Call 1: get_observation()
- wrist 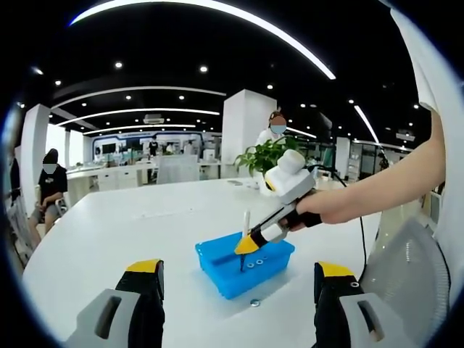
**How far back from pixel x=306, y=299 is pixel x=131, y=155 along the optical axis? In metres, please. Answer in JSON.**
{"value_m": 3.92}

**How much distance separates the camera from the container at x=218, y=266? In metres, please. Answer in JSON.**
{"value_m": 0.29}

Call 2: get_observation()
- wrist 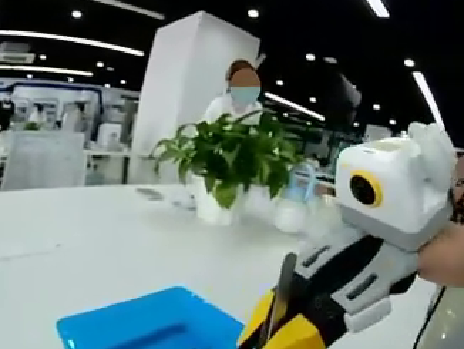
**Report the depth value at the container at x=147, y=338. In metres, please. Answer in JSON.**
{"value_m": 0.30}

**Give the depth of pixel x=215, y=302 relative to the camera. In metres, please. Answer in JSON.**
{"value_m": 0.42}

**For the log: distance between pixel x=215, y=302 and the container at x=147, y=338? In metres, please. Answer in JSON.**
{"value_m": 0.14}

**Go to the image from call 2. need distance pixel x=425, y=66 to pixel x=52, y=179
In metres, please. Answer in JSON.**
{"value_m": 4.06}

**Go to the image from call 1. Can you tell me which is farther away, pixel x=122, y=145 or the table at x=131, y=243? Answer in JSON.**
{"value": "pixel x=122, y=145"}

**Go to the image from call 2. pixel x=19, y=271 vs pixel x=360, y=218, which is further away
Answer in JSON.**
{"value": "pixel x=19, y=271"}

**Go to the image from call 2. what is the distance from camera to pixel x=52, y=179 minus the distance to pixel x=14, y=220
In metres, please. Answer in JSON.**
{"value_m": 0.88}

